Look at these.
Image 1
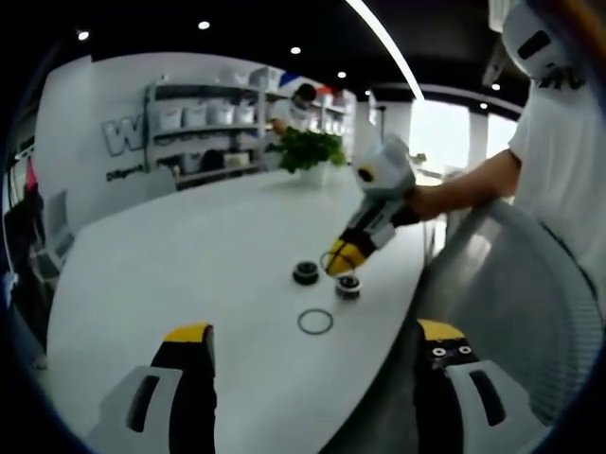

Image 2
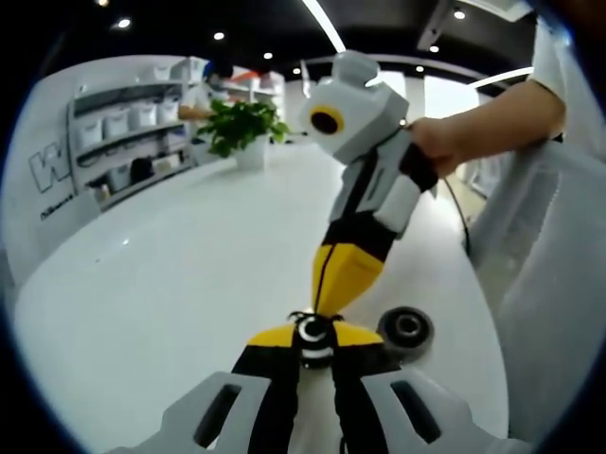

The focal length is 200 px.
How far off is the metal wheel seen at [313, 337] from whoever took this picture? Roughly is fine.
approx. 0.1 meters
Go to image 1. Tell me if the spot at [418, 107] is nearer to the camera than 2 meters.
no
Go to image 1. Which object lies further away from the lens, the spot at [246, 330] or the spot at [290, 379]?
the spot at [246, 330]
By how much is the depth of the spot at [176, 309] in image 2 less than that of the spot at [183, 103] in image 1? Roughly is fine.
1.6 meters
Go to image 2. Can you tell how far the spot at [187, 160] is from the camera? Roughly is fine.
approx. 2.3 meters
